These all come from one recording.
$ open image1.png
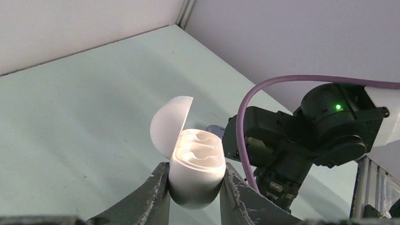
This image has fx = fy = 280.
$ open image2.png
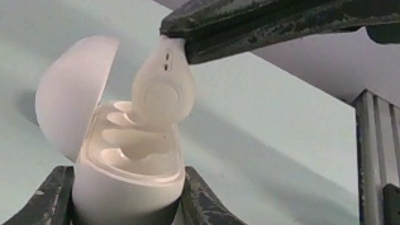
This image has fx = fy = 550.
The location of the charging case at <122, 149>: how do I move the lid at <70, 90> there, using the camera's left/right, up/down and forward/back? 1.1 centimeters right, 1.3 centimeters down, 0.1 centimeters forward.
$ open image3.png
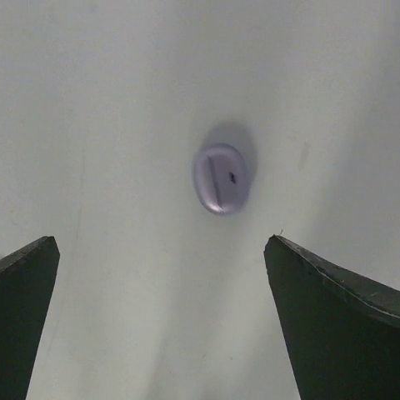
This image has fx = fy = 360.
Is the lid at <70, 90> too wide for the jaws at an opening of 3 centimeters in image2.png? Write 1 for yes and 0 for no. 0
